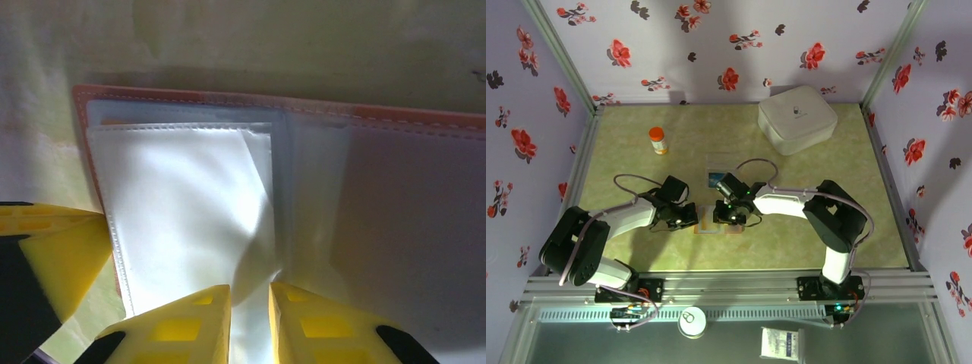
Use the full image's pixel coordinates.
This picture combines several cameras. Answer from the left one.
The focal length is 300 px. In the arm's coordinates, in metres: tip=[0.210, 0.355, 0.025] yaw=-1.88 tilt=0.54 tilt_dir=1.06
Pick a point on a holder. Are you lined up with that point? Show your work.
Holder: at (395, 228)
Going straight down, the gripper lands at: (263, 283)
Error right in the image ~ 0.036 m
Error up in the image ~ 0.027 m
Image right, in the arm's axes = (cos(yaw), sin(yaw)) = (cos(-1.88), sin(-1.88)) = (-0.304, -0.953)
Image up, in the arm's axes = (-sin(yaw), cos(yaw)) = (0.953, -0.304)
Move = error right * image right + error up * image up = 0.036 * (-0.304, -0.953) + 0.027 * (0.953, -0.304) = (0.015, -0.043) m
Goal = tip + move = (0.210, 0.355) + (0.015, -0.043) = (0.225, 0.312) m
Distance to move = sqrt(0.015**2 + (-0.043)**2) = 0.046 m
Lined up (within 0.02 m)? 0.046 >= 0.02, so no
